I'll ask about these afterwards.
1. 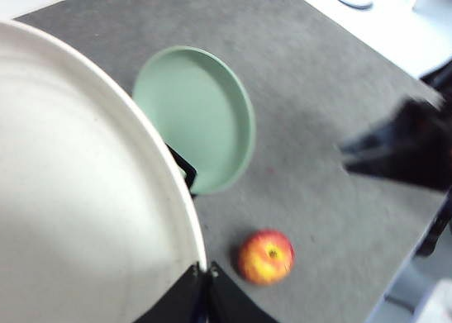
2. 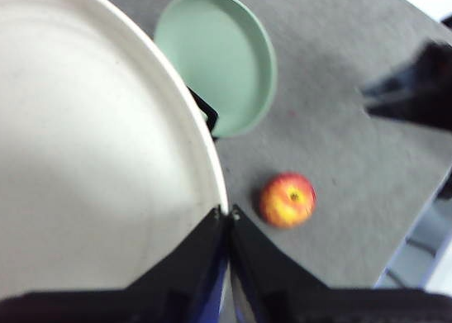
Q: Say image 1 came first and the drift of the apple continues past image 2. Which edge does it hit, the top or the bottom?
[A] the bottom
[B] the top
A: B
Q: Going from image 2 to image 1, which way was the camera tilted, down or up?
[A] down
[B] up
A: B
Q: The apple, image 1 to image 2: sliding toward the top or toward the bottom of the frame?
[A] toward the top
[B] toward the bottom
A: A
